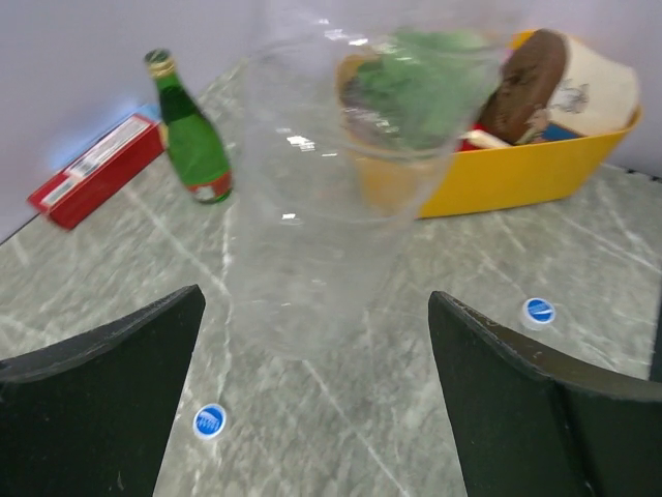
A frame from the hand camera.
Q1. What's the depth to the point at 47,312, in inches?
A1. 17.6

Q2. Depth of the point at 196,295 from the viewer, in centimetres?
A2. 14.1

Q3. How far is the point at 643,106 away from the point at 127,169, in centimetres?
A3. 67.9

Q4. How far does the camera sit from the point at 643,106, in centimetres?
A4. 50.5

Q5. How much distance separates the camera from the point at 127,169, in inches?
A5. 21.8

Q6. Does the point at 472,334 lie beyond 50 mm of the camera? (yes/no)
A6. Yes.

